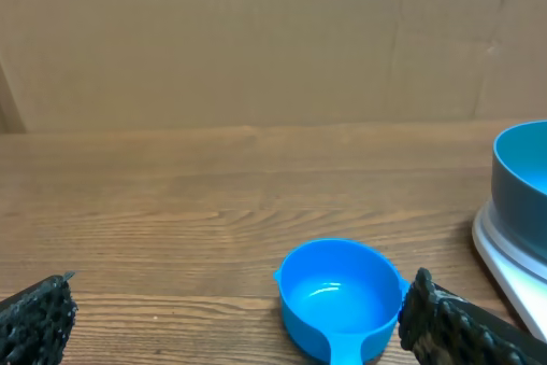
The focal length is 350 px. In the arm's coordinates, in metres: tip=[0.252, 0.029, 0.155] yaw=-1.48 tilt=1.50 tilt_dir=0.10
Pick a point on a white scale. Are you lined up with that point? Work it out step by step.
White scale: pixel (545, 291)
Where the gripper would land if it went straight down: below the image
Error right in the image ~ 0.216 m
Error up in the image ~ 0.113 m
Image right, in the arm's axes = (cos(yaw), sin(yaw)) = (cos(-1.48), sin(-1.48)) = (0.091, -0.996)
Image up, in the arm's axes = (-sin(yaw), cos(yaw)) = (0.996, 0.091)
Move = error right * image right + error up * image up = 0.216 * (0.091, -0.996) + 0.113 * (0.996, 0.091) = (0.132, -0.205) m
Target = tip + move = (0.252, 0.029) + (0.132, -0.205) = (0.384, -0.176) m
Distance to move = sqrt(0.132**2 + (-0.205)**2) = 0.244 m
Lined up (within 0.02 m)? 0.244 >= 0.02, so no
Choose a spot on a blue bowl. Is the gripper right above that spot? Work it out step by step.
Blue bowl: pixel (540, 148)
Where the gripper would land if it went straight down: below the image
Error right in the image ~ 0.270 m
Error up in the image ~ 0.224 m
Image right, in the arm's axes = (cos(yaw), sin(yaw)) = (cos(-1.48), sin(-1.48)) = (0.091, -0.996)
Image up, in the arm's axes = (-sin(yaw), cos(yaw)) = (0.996, 0.091)
Move = error right * image right + error up * image up = 0.270 * (0.091, -0.996) + 0.224 * (0.996, 0.091) = (0.248, -0.249) m
Target = tip + move = (0.252, 0.029) + (0.248, -0.249) = (0.500, -0.220) m
Distance to move = sqrt(0.248**2 + (-0.249)**2) = 0.351 m
Lined up (within 0.02 m)? 0.351 >= 0.02, so no
